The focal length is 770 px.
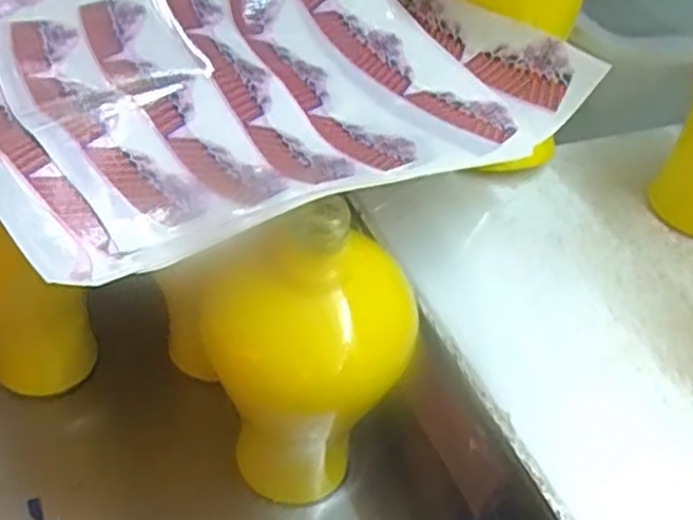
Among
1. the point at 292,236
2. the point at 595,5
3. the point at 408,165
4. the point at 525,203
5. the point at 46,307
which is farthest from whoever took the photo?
the point at 595,5

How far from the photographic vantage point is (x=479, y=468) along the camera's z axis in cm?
38.9

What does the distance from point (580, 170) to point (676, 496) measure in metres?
0.242

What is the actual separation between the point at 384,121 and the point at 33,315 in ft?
0.764

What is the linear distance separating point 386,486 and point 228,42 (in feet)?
0.922

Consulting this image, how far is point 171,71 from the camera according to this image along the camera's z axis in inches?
15.50

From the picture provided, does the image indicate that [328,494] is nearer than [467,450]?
No

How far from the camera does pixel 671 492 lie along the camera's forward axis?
359mm

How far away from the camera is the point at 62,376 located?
19.24 inches

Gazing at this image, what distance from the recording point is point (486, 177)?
511mm

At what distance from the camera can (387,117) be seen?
0.422 meters

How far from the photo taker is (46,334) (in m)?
0.459

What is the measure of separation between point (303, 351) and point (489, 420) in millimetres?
98

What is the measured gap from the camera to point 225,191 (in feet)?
1.126

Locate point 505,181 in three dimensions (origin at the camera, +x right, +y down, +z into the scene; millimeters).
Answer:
(101, -49, 510)

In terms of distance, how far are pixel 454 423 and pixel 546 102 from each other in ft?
0.594

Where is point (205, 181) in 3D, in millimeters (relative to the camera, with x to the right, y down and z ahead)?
(-64, -35, 345)

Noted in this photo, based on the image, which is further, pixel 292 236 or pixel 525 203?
pixel 525 203

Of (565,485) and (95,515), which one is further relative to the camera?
(95,515)

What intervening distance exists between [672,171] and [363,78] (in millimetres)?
202

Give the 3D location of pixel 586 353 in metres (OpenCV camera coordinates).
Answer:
(0.124, 0.049, 0.412)

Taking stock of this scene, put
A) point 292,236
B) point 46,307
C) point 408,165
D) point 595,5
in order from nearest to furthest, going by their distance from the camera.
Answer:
point 292,236, point 408,165, point 46,307, point 595,5

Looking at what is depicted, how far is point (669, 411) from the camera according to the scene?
15.40 inches
